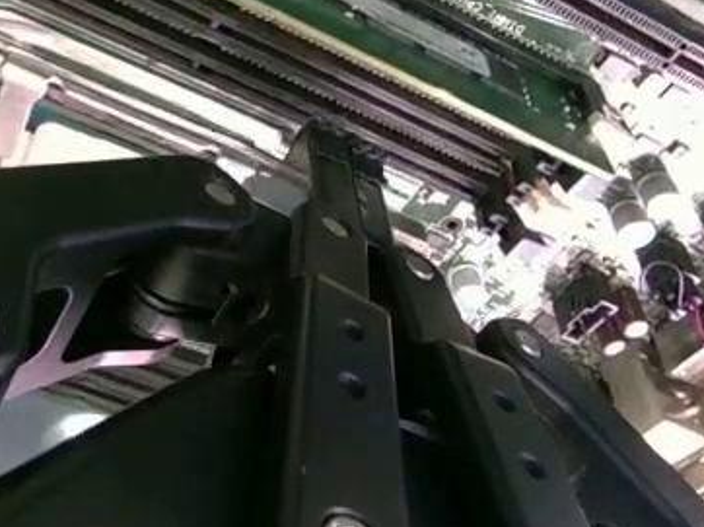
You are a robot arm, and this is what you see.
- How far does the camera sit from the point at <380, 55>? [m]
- Its depth is about 0.125 meters.
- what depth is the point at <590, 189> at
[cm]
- About 15.9 centimeters.
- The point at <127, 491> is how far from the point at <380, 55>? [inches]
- Around 3.3 inches, point to point.
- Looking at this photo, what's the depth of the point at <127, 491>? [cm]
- The depth is 6.6 centimeters.
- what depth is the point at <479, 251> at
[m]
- Somewhere near 0.197 meters.
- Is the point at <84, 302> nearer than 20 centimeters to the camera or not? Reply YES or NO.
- YES
